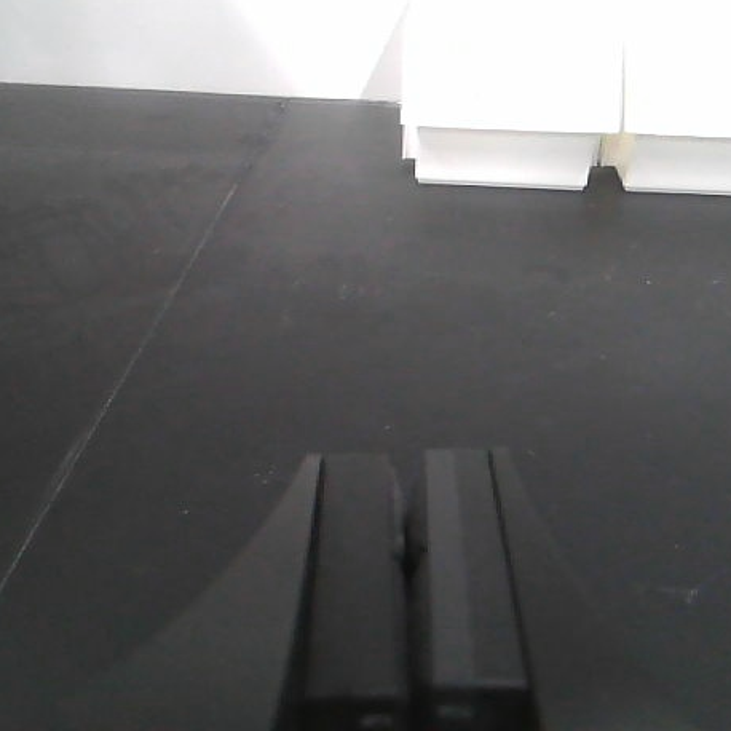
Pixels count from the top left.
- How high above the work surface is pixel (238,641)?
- Approx. 17 cm
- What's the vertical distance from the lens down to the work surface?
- Approx. 24 cm
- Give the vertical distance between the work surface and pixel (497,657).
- Approx. 17 cm
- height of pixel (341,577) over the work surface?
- Approx. 16 cm
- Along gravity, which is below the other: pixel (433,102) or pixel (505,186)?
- Pixel (505,186)
